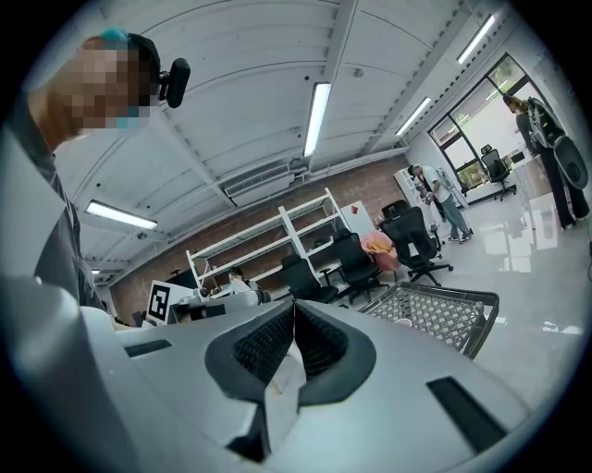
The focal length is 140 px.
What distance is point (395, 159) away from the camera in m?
3.78

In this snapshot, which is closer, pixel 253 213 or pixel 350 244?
pixel 350 244

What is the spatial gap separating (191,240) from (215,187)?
5.318 feet

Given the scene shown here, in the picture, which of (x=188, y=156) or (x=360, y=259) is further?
(x=360, y=259)

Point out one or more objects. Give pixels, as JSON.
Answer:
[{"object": "table", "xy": [434, 313]}]

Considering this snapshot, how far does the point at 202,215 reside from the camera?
2.93m

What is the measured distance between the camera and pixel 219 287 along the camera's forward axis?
225.8cm

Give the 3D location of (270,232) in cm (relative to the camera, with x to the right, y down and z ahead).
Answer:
(-57.0, -2.7, 304.0)

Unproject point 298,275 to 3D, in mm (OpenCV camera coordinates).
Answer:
(28, 665, 2147)

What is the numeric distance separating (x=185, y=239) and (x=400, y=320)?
3925mm

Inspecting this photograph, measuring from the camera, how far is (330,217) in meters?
2.57

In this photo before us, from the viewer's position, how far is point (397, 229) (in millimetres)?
1395

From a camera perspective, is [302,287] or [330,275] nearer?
[302,287]

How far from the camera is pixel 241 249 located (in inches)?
114.88

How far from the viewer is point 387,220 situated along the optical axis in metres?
1.44

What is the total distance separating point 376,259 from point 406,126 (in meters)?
3.05

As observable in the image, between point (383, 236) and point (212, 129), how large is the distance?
3.07 m

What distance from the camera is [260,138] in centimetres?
184.7
